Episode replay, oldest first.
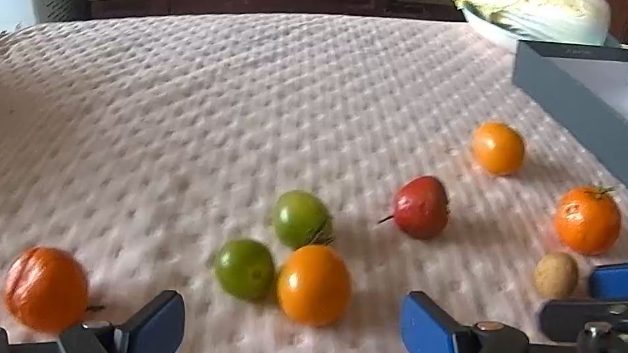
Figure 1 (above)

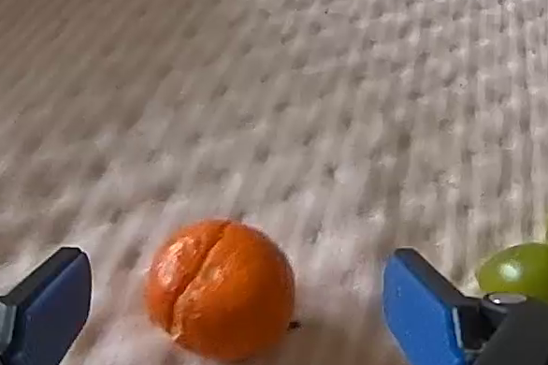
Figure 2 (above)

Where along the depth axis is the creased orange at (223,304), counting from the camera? Approx. 6.8 inches.
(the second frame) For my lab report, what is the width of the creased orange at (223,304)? Approx. 1.6 inches.
